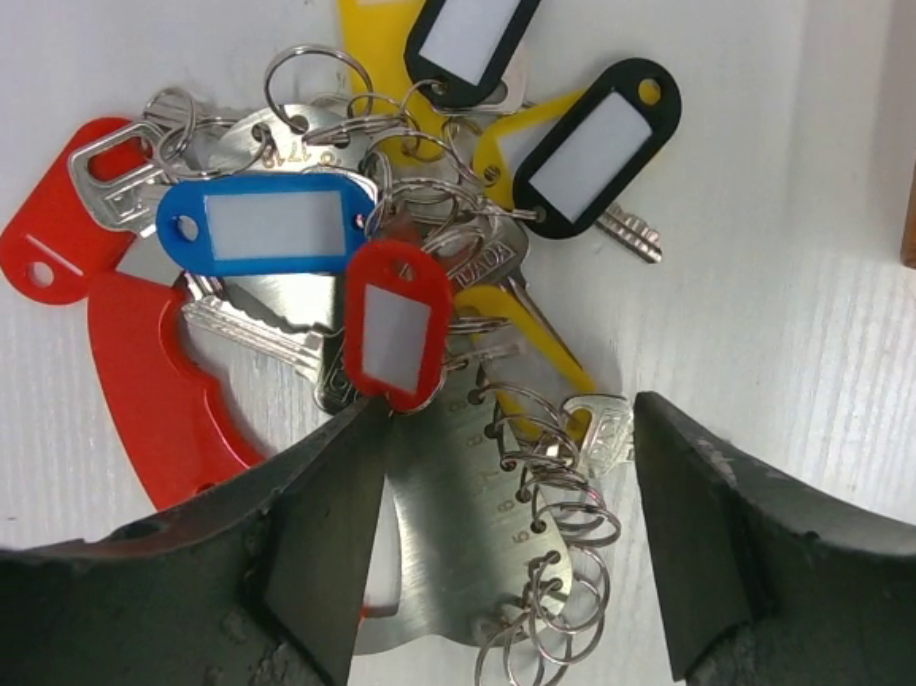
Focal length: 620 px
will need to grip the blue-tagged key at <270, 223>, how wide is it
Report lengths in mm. 22 mm
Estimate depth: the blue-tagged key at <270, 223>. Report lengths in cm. 14 cm
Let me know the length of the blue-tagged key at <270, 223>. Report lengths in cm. 5 cm
